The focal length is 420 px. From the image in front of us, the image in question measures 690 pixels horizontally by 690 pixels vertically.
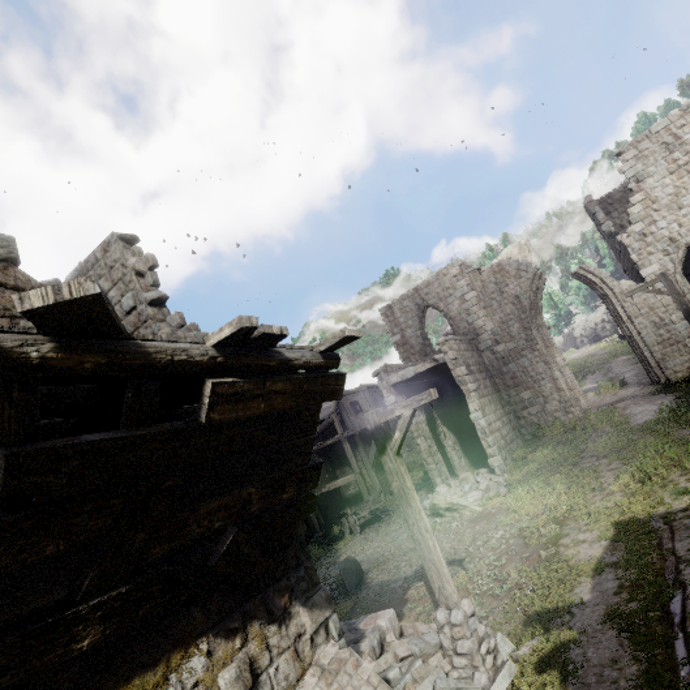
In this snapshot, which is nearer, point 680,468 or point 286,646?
point 286,646

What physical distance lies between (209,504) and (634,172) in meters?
23.7

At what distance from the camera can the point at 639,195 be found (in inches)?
774

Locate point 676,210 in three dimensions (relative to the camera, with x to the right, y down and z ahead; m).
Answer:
(15.27, -6.14, 18.93)

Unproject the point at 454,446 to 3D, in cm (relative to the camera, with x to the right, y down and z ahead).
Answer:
(595, 554, 2232)

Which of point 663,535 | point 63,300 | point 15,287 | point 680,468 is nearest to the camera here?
point 63,300

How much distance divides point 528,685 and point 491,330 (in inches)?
734

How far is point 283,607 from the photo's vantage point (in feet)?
19.8

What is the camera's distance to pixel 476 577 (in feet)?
34.0

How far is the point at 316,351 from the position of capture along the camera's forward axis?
6.10 m

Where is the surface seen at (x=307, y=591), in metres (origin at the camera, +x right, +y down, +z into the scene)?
(-0.58, 3.88, 6.50)

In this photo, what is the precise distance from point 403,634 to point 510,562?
3372 mm

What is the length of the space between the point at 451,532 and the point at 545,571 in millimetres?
5626

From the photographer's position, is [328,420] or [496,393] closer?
[496,393]

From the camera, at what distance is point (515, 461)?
740 inches

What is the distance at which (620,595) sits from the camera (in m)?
7.05

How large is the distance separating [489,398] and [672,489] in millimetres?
10999

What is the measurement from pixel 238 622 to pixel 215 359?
11.7 feet

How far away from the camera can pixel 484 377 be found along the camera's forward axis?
21.6 metres

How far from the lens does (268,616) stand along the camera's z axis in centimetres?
574

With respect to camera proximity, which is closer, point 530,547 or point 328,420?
point 530,547

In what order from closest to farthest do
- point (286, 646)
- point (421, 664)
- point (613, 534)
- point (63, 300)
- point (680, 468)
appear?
1. point (63, 300)
2. point (286, 646)
3. point (421, 664)
4. point (613, 534)
5. point (680, 468)

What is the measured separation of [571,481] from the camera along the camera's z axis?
13.1 meters
